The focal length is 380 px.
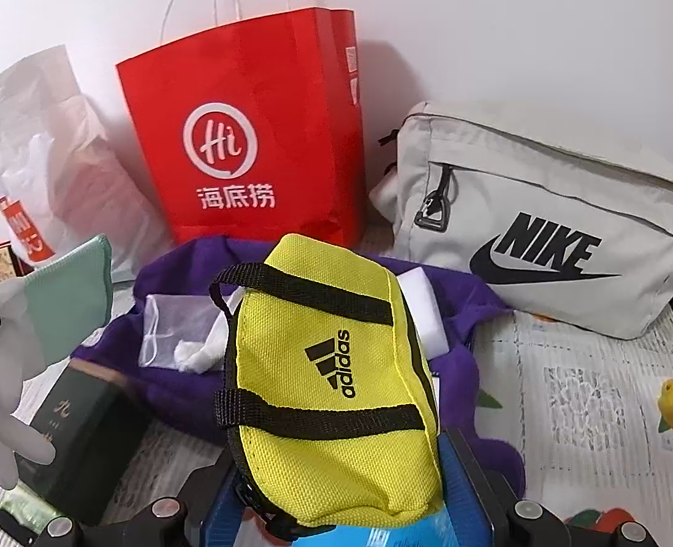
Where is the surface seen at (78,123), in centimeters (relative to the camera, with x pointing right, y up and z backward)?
(-29.6, 18.9, -34.0)

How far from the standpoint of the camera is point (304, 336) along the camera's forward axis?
12.0 cm

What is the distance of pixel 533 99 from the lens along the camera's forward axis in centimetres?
38.0

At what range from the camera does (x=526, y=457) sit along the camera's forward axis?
0.740ft

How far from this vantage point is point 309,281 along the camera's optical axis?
0.134m

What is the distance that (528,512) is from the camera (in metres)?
0.063

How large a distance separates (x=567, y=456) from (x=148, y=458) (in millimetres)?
334

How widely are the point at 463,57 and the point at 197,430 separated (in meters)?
0.465

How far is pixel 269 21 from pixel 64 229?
1.026 feet

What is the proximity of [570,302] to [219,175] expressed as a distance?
371 millimetres

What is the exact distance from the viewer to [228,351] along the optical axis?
0.357ft

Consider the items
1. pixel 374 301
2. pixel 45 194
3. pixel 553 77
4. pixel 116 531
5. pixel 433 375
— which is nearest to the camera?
pixel 116 531

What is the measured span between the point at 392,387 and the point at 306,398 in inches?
1.24

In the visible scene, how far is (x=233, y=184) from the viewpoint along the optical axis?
383 mm

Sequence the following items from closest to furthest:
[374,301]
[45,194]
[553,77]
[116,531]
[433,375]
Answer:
[116,531] → [374,301] → [433,375] → [45,194] → [553,77]

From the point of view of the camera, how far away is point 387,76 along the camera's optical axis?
1.324 feet

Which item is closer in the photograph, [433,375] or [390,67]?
[433,375]

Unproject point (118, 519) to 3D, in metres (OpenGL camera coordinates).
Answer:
(-0.175, -0.182, -0.211)

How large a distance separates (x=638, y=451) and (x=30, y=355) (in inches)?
17.18

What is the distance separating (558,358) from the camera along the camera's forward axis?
11.54 inches

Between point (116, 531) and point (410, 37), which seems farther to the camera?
point (410, 37)

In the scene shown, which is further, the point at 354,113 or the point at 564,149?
the point at 354,113

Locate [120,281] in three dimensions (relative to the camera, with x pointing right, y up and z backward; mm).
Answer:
(-296, 0, -460)
